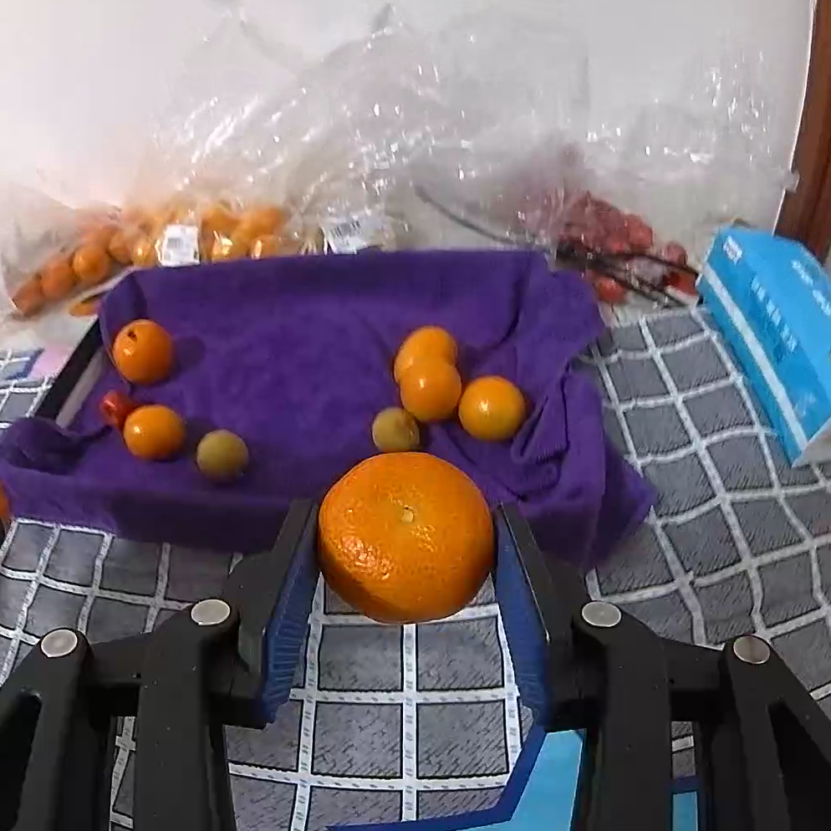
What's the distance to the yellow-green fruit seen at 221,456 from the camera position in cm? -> ~25.4cm
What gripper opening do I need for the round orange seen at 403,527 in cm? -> ~3.7cm
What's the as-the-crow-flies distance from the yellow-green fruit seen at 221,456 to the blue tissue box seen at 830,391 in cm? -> ~32.1cm
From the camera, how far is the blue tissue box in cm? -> ~20.0cm
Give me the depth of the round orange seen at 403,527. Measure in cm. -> ~10.2cm
